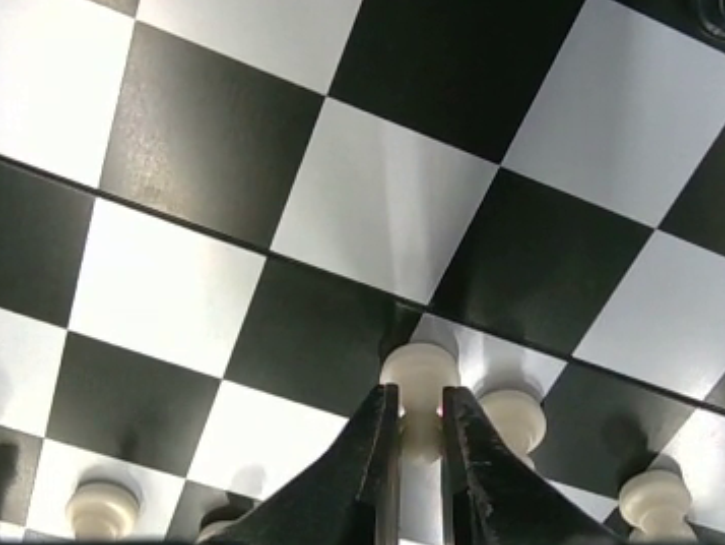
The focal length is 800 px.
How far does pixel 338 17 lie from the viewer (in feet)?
0.412

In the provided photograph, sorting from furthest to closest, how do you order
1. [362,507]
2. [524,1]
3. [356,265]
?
[356,265]
[524,1]
[362,507]

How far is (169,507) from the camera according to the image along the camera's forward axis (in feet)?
0.612

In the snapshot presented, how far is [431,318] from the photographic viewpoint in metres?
0.154

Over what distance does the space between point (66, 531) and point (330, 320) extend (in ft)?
0.297

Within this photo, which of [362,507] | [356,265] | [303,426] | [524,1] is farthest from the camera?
[303,426]

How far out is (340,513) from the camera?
0.087 metres

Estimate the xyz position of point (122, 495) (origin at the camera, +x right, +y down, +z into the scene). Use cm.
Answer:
(-5.4, 5.1, 18.3)

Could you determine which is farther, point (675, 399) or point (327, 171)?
point (675, 399)

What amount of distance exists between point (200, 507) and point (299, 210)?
8.3cm

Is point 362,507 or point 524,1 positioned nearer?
point 362,507

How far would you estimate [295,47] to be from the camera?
0.129 metres

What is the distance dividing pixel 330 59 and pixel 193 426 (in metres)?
0.085

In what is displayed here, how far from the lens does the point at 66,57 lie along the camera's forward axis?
13.2 centimetres

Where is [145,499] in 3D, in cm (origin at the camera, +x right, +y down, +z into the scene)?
(-5.0, 5.2, 18.5)

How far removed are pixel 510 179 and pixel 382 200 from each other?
0.023m

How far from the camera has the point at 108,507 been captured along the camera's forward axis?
0.181m

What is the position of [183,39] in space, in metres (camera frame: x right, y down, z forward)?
(-0.028, -0.037, 0.129)

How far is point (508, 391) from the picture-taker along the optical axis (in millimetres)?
158

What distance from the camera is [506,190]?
0.139 meters

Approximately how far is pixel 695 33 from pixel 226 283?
0.304 feet

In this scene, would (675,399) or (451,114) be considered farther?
(675,399)

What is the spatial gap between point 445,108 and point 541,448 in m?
0.080
